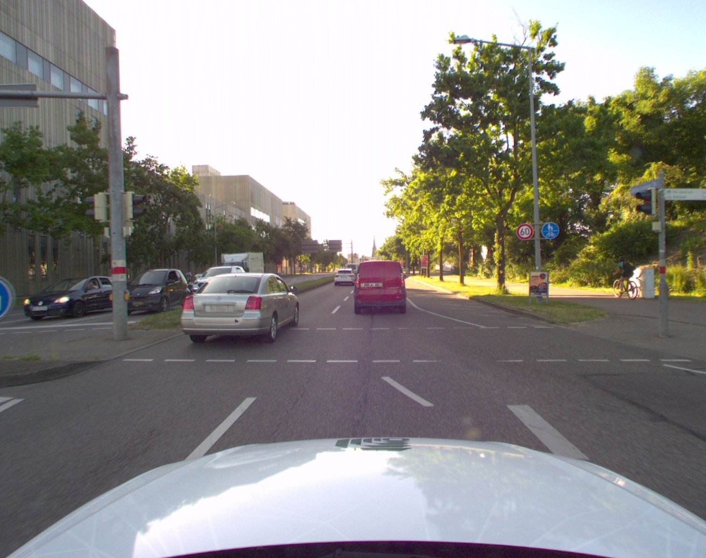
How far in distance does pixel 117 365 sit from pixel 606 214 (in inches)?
1363

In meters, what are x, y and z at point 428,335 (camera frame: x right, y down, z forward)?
(1.77, 1.28, 10.42)

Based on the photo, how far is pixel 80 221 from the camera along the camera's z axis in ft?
102

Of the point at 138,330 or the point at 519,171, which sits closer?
the point at 138,330

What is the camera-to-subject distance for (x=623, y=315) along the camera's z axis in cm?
1296

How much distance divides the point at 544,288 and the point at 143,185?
34.1 meters

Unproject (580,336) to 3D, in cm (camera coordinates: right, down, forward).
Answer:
(503, 126, 986)

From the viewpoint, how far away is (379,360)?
7781 mm

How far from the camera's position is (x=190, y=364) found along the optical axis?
25.0 ft

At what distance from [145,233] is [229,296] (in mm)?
34205

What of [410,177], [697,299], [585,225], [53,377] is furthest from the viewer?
[585,225]

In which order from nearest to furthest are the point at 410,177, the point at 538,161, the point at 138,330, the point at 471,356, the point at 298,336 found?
the point at 471,356 < the point at 298,336 < the point at 138,330 < the point at 538,161 < the point at 410,177

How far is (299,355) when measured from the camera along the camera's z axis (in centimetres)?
829

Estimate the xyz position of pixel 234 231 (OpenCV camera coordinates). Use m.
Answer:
(-15.49, -6.23, 59.93)

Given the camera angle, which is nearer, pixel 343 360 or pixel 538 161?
pixel 343 360

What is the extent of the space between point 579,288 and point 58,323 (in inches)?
898

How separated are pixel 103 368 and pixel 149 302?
8317 millimetres

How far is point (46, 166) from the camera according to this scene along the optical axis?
81.0ft

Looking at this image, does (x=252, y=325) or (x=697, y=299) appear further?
(x=697, y=299)

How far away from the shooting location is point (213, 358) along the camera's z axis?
26.5 ft

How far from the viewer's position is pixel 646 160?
103ft

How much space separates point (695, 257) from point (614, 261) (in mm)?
3359

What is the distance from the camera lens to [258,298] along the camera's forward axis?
872cm
